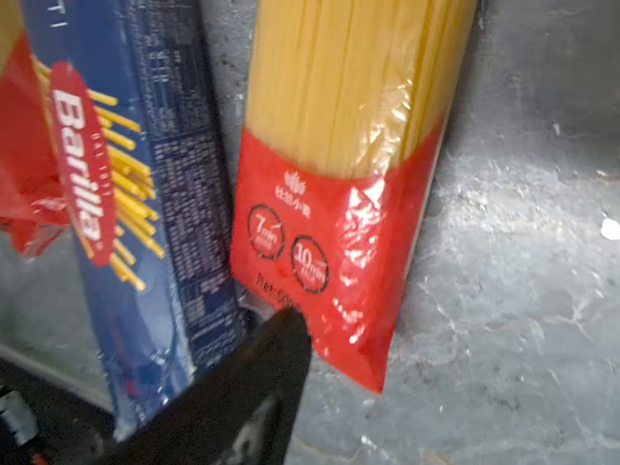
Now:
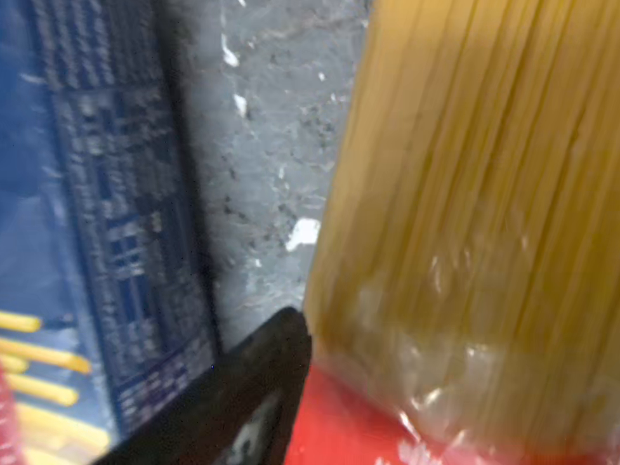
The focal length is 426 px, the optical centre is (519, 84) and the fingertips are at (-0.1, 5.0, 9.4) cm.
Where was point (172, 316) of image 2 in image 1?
[186, 114]
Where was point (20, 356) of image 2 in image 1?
[108, 119]
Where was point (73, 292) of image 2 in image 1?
[129, 83]
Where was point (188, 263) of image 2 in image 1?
[198, 88]
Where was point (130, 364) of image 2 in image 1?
[160, 131]
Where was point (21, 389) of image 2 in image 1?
[109, 137]
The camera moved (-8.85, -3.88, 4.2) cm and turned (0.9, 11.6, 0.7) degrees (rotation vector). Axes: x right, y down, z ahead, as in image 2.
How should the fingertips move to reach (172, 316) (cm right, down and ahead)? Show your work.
Same point in image 1: (186, 114)
Lens distortion: small
Without the rotation = (186, 114) rotated by (-0.9, -11.6, -0.7) degrees = (18, 134)
Shift in y = 134 - 316 = -182 px
Pixels from centre = 134 - 84 = 50 px
Depth = (focal length * move down - pixels from centre * move ahead) / shift = (426 * (-3.88) - 50 * 4.2) / (-182) = (-1652.88 - 210) / (-182) = -1862.88 / (-182) = 10.2 cm
Right of the camera ~ -8.3 cm
Down from the camera ~ 5.2 cm
Offset = (right, down, depth) - fingertips = (-8.3, 5.2, 10.2) - (-0.1, 5.0, 9.4) = (-8.2, 0.2, 0.8) cm
Between the fingers? no
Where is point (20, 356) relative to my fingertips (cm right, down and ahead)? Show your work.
Same point in image 1: (108, 119)
Lens distortion: small
Without the rotation = (108, 119) rotated by (-0.9, -11.6, -0.7) degrees = (-103, 143)
Shift in y = 143 - 356 = -213 px
Pixels from centre = 143 - 84 = 59 px
Depth = (focal length * move down - pixels from centre * move ahead) / shift = (426 * (-3.88) - 59 * 4.2) / (-213) = (-1652.88 - 247.8) / (-213) = -1900.68 / (-213) = 8.9 cm
Right of the camera ~ -10.5 cm
Down from the camera ~ 5.4 cm
Offset = (right, down, depth) - fingertips = (-10.5, 5.4, 8.9) - (-0.1, 5.0, 9.4) = (-10.4, 0.4, -0.5) cm
Between the fingers? no
